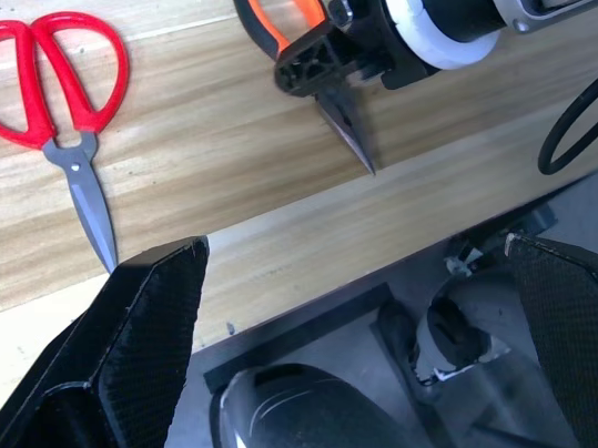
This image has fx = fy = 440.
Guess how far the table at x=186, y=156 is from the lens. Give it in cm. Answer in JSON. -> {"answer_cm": 26.2}
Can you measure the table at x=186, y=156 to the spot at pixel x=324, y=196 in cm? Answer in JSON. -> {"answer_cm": 8.6}
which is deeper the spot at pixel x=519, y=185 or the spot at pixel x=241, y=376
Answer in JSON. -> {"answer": "spot at pixel x=241, y=376"}
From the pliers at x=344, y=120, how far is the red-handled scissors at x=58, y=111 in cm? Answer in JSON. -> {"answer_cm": 17.0}
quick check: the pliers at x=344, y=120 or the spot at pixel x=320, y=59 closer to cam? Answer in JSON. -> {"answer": "spot at pixel x=320, y=59"}
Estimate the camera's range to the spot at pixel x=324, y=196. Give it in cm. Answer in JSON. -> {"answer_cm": 26.9}
